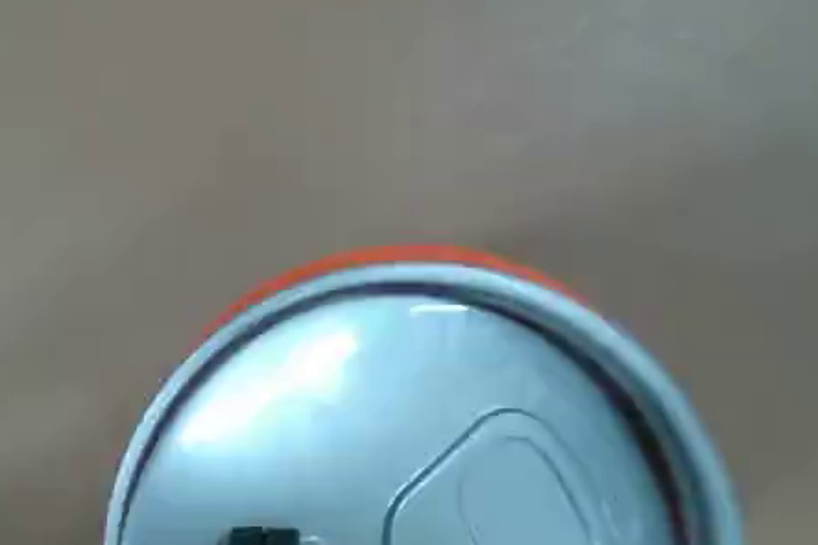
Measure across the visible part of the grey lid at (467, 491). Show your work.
Real size ≈ 13.0 cm
Opposite edges: (137, 434), (679, 528)
Apparent size = √((679 − 137)² + (528 − 434)²) = 550 px
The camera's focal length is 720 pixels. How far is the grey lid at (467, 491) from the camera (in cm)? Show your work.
Distance = focal length × real size ÷ apparent size = 720 × 13.0 ÷ 550 = 17.0 cm
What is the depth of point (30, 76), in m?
0.40
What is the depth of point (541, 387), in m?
0.17
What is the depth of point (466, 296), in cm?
16.5
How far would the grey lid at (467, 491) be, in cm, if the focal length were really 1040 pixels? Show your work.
Distance = focal length × real size ÷ apparent size = 1040 × 13.0 ÷ 550 = 24.6 cm
